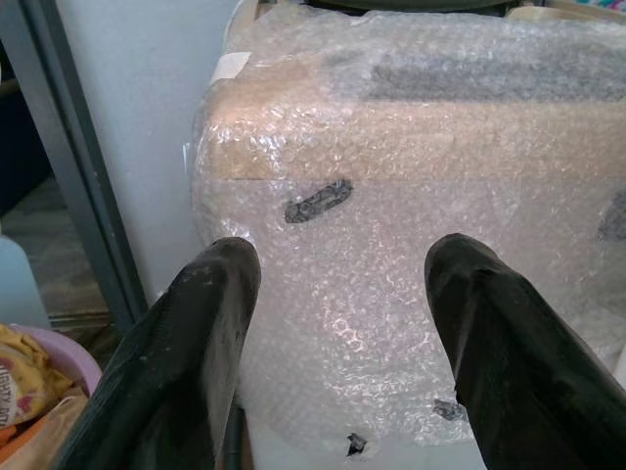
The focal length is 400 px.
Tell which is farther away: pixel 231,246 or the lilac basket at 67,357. lilac basket at 67,357
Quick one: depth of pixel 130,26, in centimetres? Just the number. 69.2
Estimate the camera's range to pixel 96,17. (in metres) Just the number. 0.675
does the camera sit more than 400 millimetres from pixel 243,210 no
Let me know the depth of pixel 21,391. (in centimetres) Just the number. 34.1
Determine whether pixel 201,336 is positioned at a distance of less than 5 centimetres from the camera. no
